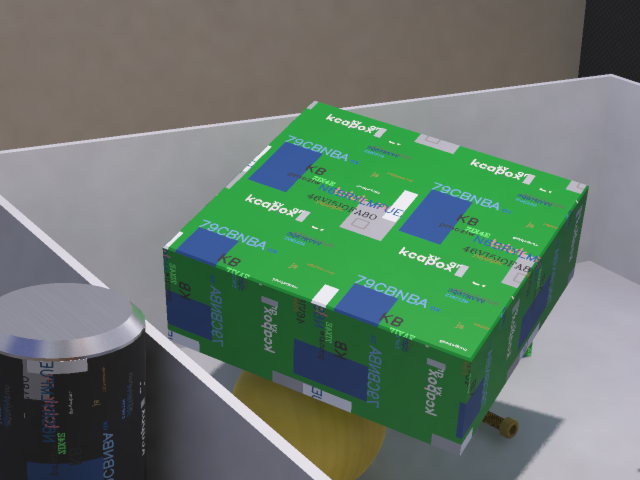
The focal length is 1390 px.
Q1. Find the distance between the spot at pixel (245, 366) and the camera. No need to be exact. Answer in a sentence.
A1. From the viewpoint of this photo, the spot at pixel (245, 366) is 0.55 metres away.

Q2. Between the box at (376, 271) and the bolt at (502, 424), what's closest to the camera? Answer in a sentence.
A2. Looking at the box at (376, 271) and the bolt at (502, 424), the camera sits closer to the box.

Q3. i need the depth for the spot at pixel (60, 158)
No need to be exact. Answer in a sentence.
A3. Relative to the camera, the spot at pixel (60, 158) sits at a depth of 0.65 metres.

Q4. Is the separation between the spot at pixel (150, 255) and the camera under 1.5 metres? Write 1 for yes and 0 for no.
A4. 1

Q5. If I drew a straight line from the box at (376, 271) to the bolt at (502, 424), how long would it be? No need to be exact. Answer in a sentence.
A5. The 3D distance between the box at (376, 271) and the bolt at (502, 424) comes to 0.15 metres.

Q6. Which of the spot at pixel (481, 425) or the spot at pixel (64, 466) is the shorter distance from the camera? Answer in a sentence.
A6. The nearer to the camera, of the spot at pixel (481, 425) and the spot at pixel (64, 466), is the spot at pixel (64, 466).

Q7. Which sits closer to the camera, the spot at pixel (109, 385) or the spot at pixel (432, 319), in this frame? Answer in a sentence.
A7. Of the spot at pixel (109, 385) and the spot at pixel (432, 319), the shallower in depth is the spot at pixel (109, 385).

